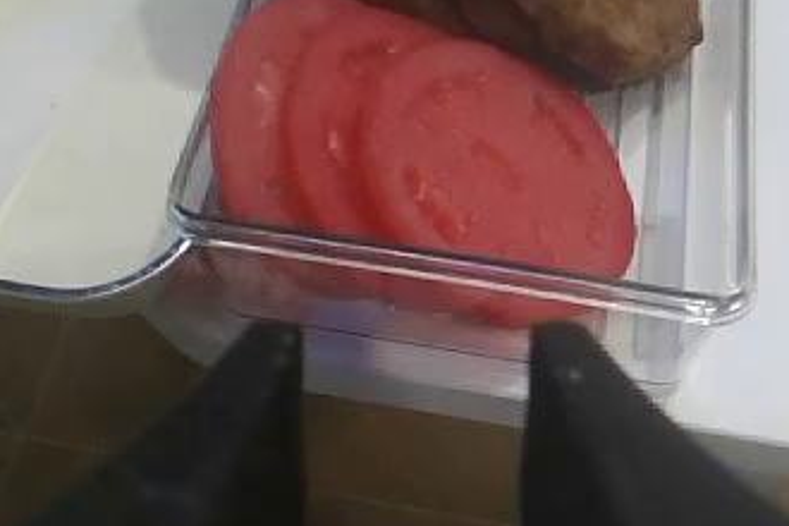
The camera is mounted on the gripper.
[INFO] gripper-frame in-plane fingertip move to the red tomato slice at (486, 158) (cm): 1.8 right, 3.6 down
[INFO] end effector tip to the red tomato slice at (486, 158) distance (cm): 17.1
